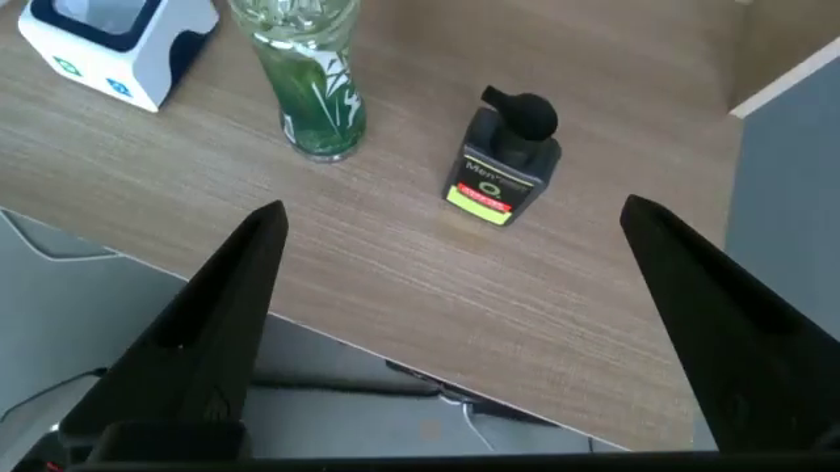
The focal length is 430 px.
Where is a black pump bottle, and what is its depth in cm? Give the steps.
Location: (505, 156)
Edge pixels: (463, 137), (551, 174)
Apparent size = sqrt((551 - 463)^2 + (174 - 137)^2) = 95 px
Actual size: about 6.9 cm
Distance = focal length * actual size / apparent size = 430 * 6.9 / 95 = 31.2 cm
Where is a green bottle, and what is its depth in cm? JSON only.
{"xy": [311, 72], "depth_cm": 26.5}
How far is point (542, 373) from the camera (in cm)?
35.3
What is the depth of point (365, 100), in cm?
39.4
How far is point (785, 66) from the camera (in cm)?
39.8
